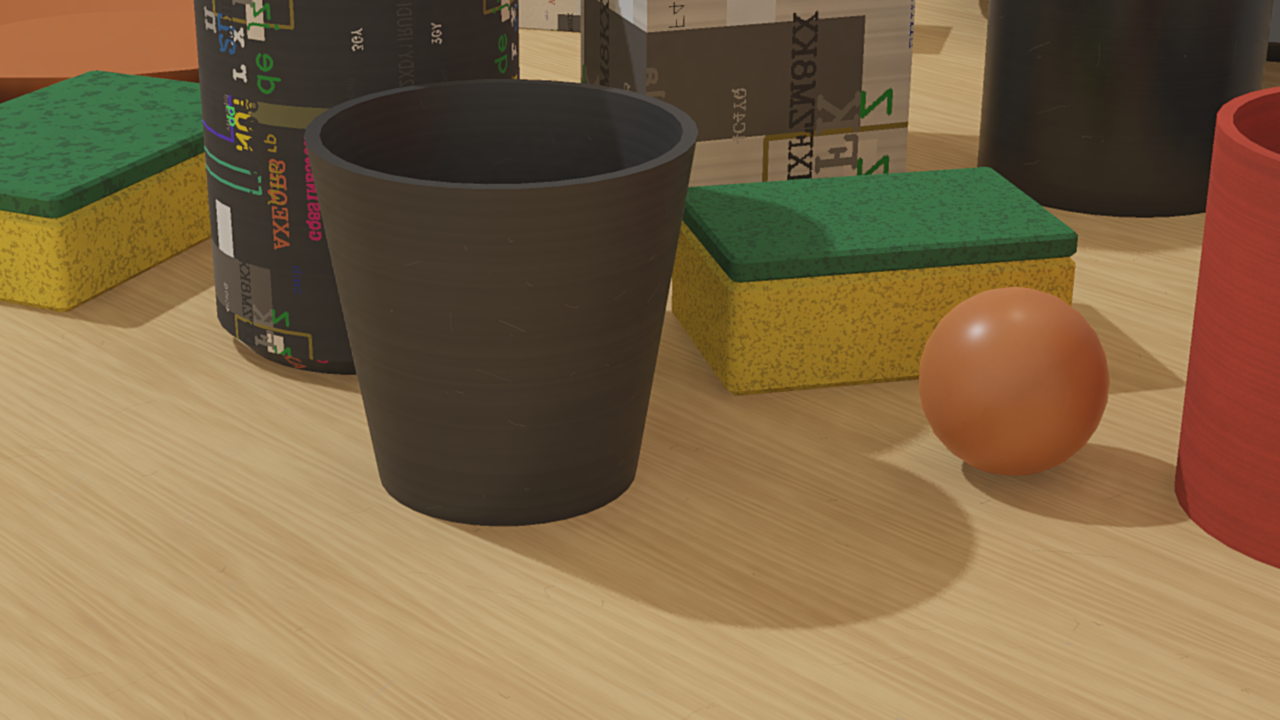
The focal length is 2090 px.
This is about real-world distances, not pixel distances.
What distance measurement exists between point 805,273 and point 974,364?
0.061 meters

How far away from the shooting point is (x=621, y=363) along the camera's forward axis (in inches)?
16.31

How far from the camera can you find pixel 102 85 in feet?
2.015

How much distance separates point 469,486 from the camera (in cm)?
41.8

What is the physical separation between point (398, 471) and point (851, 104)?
250 mm

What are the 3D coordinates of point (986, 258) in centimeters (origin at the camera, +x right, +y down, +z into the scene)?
(8.0, -2.4, 48.4)

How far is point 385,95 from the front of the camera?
44.2cm

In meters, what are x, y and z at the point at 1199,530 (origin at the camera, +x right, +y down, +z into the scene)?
(0.113, 0.034, 0.423)

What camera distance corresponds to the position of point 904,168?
2.102 feet

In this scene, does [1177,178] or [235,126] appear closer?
[235,126]

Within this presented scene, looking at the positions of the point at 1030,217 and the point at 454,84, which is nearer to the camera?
the point at 454,84

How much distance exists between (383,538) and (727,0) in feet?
0.795

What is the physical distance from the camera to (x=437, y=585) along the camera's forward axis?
1.309 ft

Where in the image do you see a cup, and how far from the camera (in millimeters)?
(504, 285), 393 millimeters

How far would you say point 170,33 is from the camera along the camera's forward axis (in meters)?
0.788

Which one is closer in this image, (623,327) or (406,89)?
(623,327)

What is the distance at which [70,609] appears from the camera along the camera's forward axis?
389 mm

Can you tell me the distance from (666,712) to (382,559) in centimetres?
7.8
